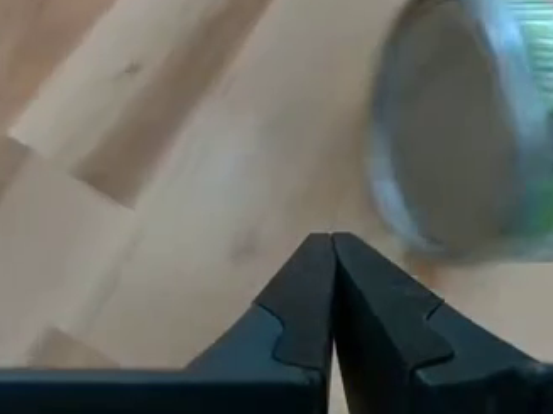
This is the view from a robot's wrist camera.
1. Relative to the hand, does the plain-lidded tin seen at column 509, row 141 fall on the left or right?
right
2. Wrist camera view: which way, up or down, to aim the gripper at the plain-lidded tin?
up
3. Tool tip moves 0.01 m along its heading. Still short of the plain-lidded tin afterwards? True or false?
true
